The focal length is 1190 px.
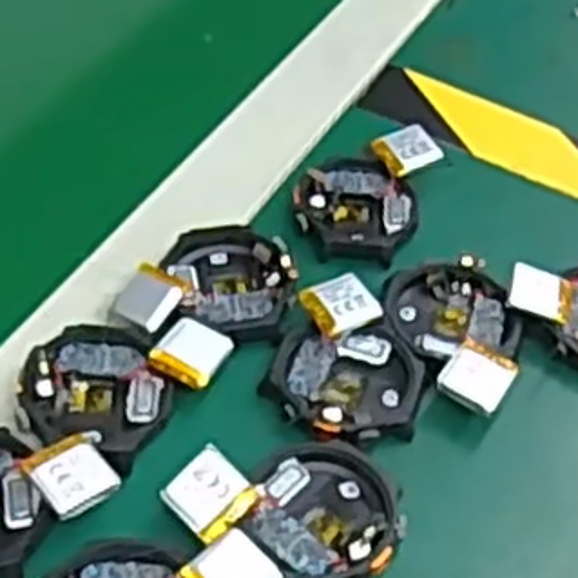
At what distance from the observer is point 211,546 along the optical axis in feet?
1.163

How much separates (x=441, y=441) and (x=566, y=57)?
9.70 inches

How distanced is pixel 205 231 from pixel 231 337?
0.056m

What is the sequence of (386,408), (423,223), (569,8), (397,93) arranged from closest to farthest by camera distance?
(386,408) < (423,223) < (397,93) < (569,8)

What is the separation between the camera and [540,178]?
19.75 inches

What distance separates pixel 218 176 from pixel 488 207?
0.365ft

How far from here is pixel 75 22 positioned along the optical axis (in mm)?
1002

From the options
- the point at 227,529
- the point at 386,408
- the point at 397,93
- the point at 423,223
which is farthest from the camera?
the point at 397,93

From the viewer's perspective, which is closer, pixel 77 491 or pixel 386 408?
pixel 77 491

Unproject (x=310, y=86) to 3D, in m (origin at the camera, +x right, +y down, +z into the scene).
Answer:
(0.010, -0.092, 0.537)

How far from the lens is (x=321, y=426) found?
0.394 metres

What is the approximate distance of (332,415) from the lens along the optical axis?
0.399m

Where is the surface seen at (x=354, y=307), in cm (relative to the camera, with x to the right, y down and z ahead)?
(2.3, 0.6, 42.0)

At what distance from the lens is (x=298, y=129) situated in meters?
0.508

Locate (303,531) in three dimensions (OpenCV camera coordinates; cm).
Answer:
(0.5, 7.3, 36.9)

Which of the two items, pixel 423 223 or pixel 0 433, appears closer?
pixel 0 433

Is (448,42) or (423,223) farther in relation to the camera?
(448,42)

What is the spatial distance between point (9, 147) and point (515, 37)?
53.5 cm

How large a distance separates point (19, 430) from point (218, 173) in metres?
0.146

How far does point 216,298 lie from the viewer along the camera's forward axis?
1.405 ft

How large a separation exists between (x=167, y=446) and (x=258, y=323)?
0.202ft

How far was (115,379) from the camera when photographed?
0.404 meters

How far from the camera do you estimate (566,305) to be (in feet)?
1.413
